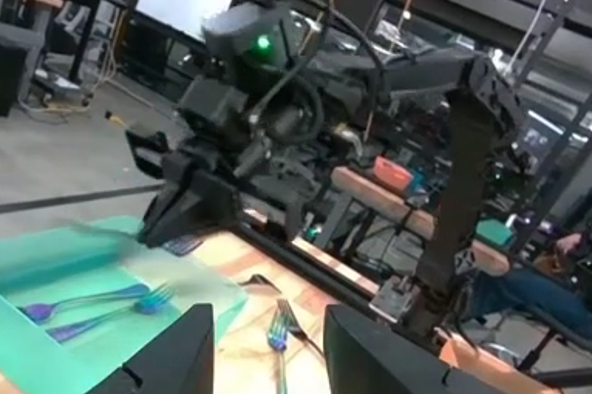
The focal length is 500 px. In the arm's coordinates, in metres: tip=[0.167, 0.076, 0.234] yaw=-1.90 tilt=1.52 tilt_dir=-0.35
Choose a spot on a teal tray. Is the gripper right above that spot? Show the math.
Teal tray: at (48, 266)
Spot straight below the gripper: below the image
Gap right in the image ≈ -0.102 m
Gap up in the image ≈ 0.366 m
Image right, in the arm's axes = (cos(yaw), sin(yaw)) = (cos(-1.90), sin(-1.90)) = (-0.323, -0.946)
Image up, in the arm's axes = (-sin(yaw), cos(yaw)) = (0.946, -0.323)
Move = gap right · image right + gap up · image up = -0.102 · (-0.323, -0.946) + 0.366 · (0.946, -0.323) = (0.379, -0.022) m
Target = tip + move = (0.167, 0.076) + (0.379, -0.022) = (0.546, 0.054) m
Length of the move = √(0.379² + (-0.022)²) = 0.380 m
Lined up (within 0.02 m)? 0.380 ≥ 0.02, so no
